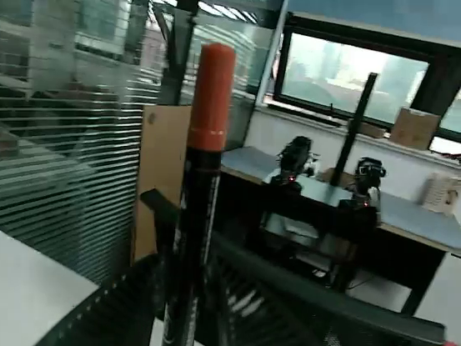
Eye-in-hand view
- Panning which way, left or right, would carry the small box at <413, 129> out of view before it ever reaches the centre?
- Left.
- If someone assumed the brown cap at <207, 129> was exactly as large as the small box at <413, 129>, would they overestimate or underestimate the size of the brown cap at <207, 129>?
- Overestimate.
